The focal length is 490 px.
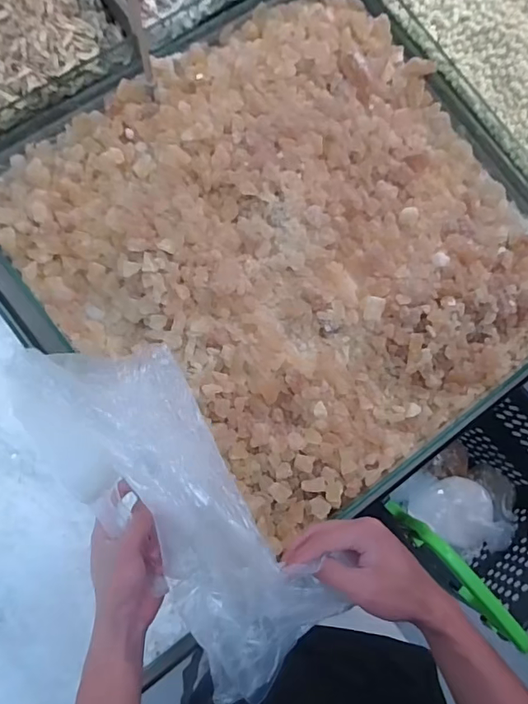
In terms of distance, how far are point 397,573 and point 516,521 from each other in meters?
1.004

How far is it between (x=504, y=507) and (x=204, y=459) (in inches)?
42.83

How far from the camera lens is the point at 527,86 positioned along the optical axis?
933 millimetres

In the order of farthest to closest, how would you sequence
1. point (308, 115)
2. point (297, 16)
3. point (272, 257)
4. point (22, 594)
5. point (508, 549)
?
1. point (508, 549)
2. point (297, 16)
3. point (308, 115)
4. point (272, 257)
5. point (22, 594)

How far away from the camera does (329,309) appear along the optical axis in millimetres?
787

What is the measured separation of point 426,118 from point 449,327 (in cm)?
38.7

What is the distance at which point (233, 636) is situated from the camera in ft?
1.346

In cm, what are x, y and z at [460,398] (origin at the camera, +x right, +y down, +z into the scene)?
(33.2, 8.2, 81.2)

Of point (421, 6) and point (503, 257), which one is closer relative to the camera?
point (503, 257)

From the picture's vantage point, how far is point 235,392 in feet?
2.461

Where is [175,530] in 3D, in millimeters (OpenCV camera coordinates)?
(-81, 165, 432)

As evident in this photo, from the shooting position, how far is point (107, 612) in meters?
0.422

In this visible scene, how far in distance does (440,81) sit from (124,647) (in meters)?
1.005

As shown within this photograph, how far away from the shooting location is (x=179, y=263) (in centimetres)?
75.8

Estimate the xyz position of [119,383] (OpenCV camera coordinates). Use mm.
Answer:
(-135, 34, 473)

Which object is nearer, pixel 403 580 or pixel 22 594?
pixel 403 580

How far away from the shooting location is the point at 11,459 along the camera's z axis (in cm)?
68.6

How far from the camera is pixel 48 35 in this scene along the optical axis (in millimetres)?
893

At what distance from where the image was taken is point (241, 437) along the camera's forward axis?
2.392 ft

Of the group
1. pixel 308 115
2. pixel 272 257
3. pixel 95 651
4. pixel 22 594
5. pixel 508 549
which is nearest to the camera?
pixel 95 651

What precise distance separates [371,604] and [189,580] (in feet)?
0.560

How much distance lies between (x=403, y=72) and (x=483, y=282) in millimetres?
382

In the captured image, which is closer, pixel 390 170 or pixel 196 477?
pixel 196 477
